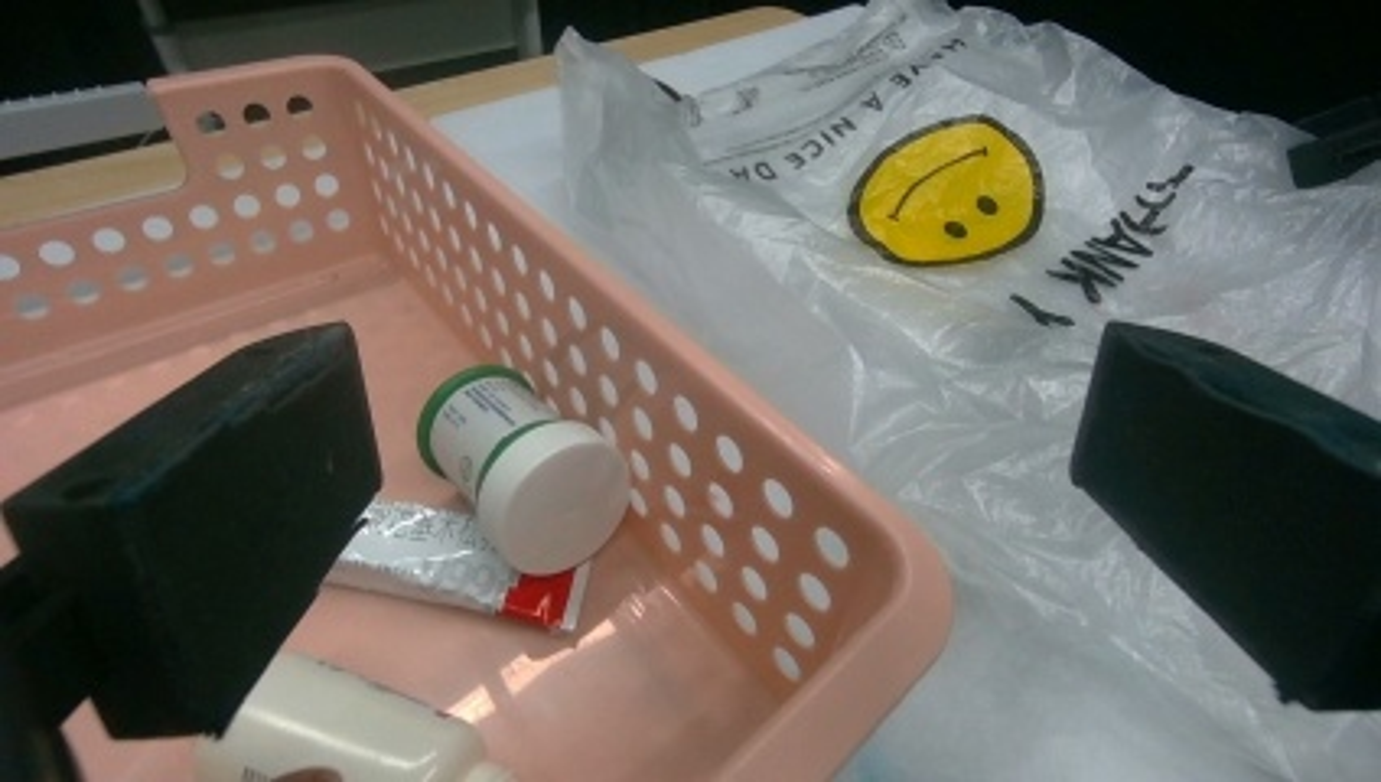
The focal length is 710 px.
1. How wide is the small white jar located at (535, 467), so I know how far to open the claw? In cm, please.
3 cm
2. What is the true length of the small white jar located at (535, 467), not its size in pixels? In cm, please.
6 cm
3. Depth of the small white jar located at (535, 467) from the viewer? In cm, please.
17 cm
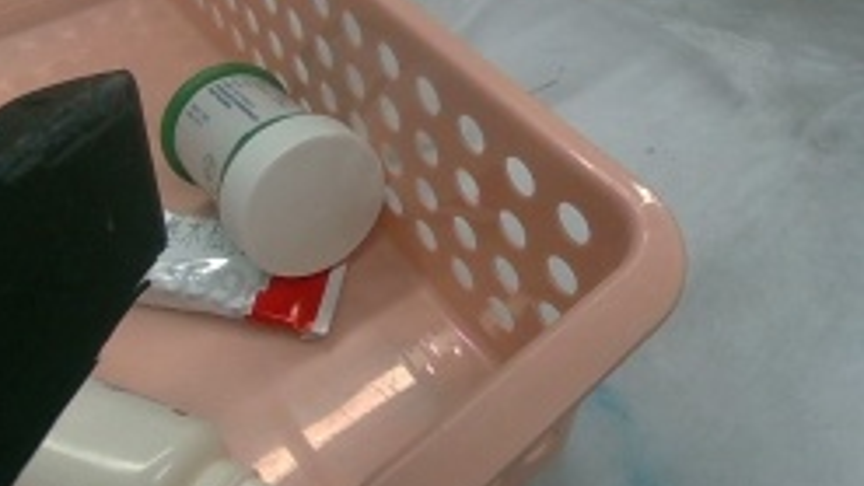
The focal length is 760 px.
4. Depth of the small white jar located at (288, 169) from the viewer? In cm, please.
18 cm
